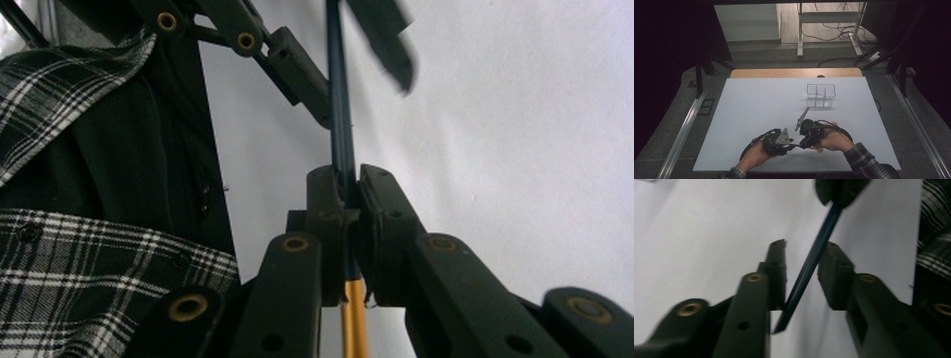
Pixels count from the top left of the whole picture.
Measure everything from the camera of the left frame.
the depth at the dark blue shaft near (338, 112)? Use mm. 99
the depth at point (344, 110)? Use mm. 100
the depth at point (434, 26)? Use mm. 164
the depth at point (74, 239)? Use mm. 192
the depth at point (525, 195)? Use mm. 151
